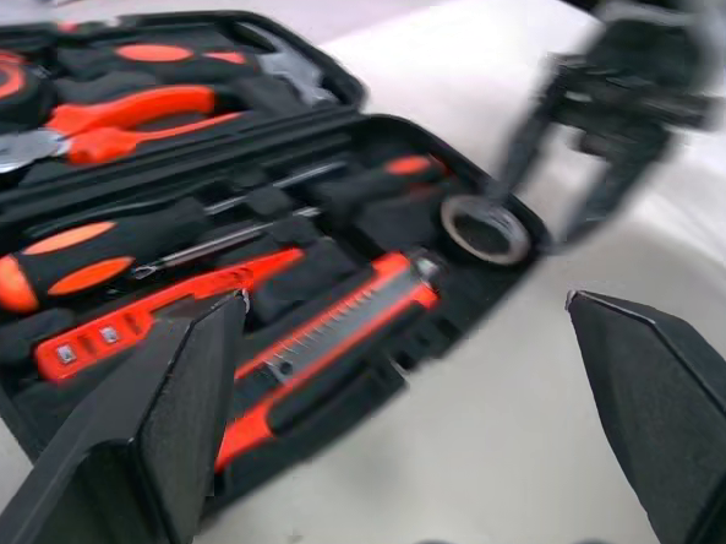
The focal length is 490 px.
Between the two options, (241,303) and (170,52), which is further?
(170,52)

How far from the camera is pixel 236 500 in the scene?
14.3 centimetres

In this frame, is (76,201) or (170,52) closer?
(76,201)

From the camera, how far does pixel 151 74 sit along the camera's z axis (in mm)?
247

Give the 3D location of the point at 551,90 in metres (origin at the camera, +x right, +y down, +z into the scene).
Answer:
(0.090, -0.087, 0.229)

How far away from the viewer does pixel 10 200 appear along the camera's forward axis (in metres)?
0.18

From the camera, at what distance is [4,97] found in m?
0.21

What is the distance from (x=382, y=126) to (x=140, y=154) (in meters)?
0.13

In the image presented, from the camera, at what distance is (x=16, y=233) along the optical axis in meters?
0.18

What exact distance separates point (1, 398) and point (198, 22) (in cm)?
24.7

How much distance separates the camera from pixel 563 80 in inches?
8.78

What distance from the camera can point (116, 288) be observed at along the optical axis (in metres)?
0.18

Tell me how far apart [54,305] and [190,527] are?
0.13 m

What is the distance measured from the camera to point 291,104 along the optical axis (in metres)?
0.26

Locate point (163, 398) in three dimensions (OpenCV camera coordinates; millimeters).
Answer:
(-27, 17, 65)

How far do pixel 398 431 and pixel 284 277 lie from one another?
0.243 feet

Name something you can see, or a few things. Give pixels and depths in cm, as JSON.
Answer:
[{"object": "tape roll", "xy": [484, 229], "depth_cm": 24.2}]

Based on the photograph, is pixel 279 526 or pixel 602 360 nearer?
pixel 602 360
